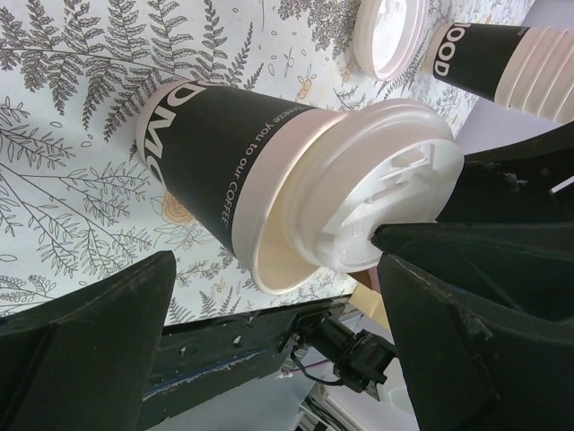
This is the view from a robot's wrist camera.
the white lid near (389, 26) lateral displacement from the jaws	Right: 100 mm
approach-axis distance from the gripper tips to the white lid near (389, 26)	256 mm
